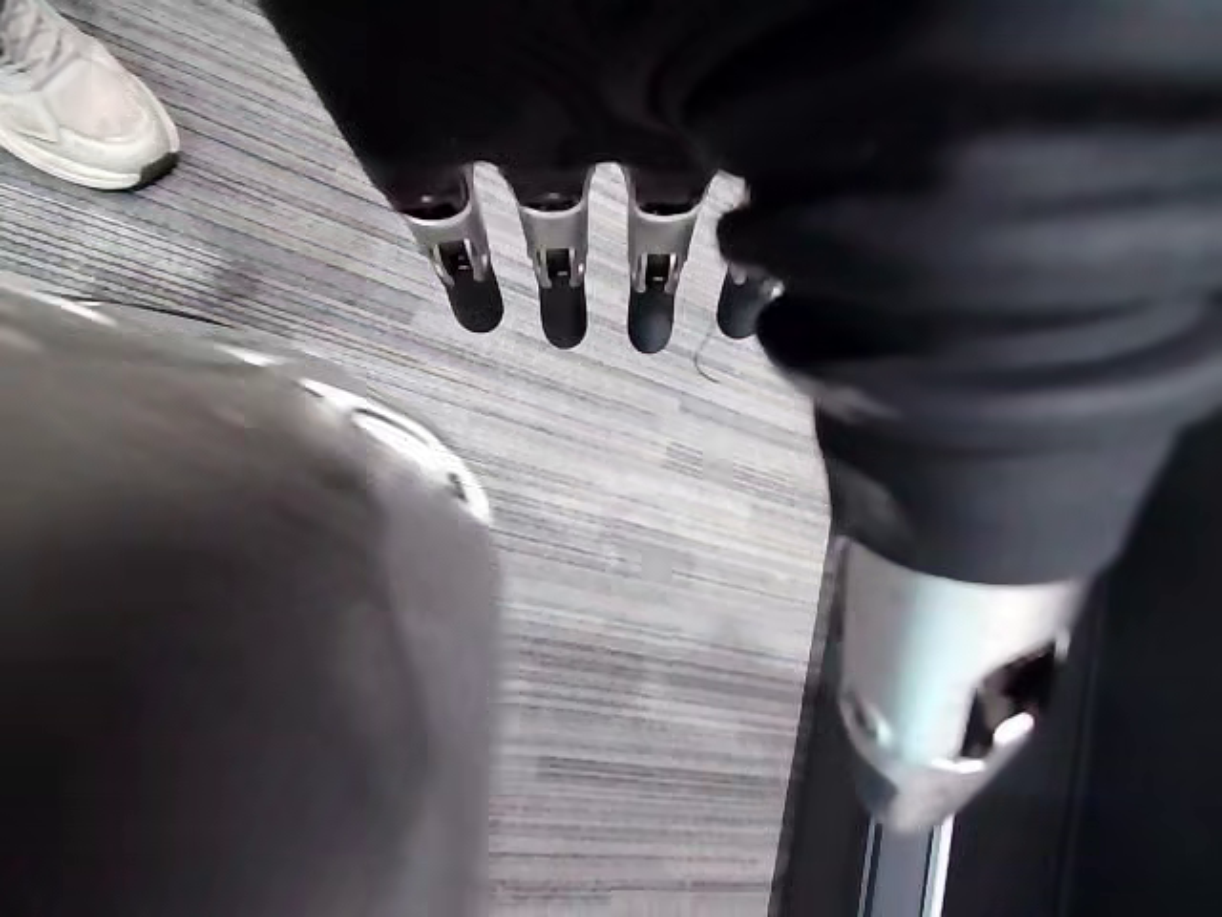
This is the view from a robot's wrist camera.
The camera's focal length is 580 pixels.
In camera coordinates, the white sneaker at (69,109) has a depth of 44.2 cm.
